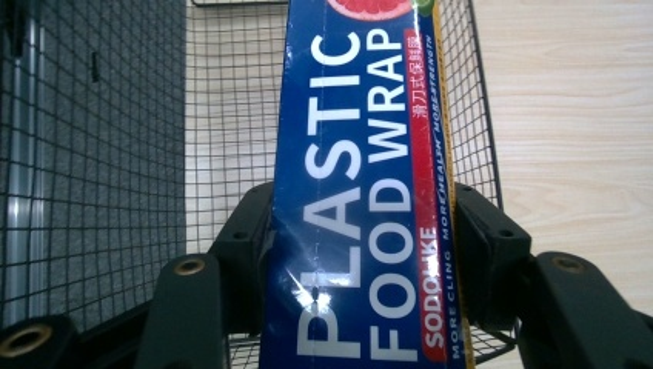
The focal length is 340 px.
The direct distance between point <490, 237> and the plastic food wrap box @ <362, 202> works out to 3.0 cm.
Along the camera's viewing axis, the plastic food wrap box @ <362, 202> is 8.4 cm out.
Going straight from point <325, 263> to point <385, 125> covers 4.0 cm.
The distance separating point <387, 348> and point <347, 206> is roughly 3.3 cm.
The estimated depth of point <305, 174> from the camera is 8.8 cm.
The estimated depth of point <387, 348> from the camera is 7.3 cm.
